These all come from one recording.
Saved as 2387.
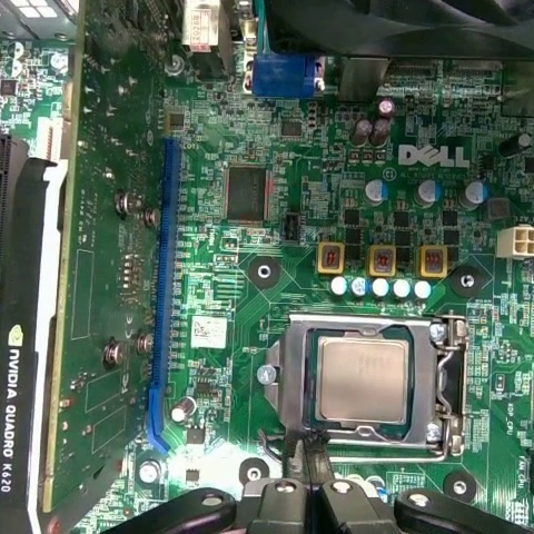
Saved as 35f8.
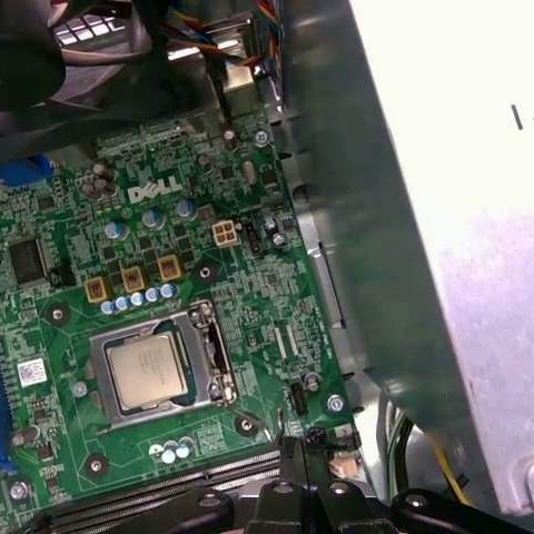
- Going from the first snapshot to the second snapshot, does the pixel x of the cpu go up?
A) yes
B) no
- B
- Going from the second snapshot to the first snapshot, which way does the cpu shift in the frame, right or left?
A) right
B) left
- A
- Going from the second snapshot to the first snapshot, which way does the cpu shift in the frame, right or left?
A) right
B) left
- A
